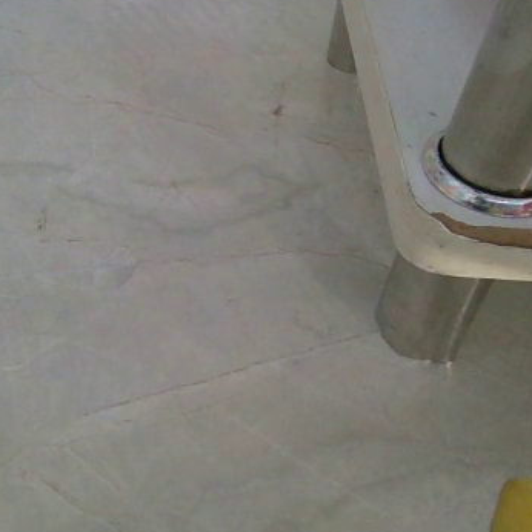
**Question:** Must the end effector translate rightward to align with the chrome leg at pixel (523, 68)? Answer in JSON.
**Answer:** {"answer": true}

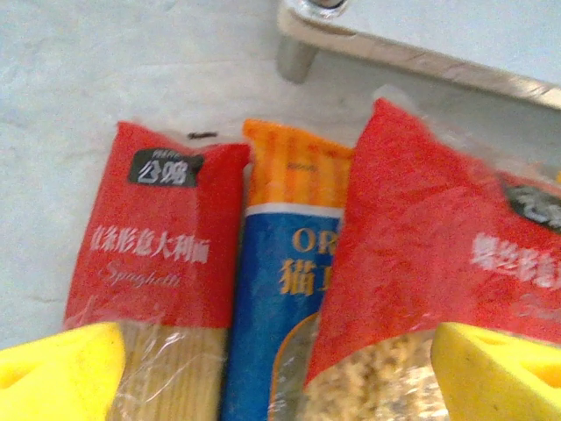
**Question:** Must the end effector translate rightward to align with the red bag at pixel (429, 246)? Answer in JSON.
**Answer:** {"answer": true}

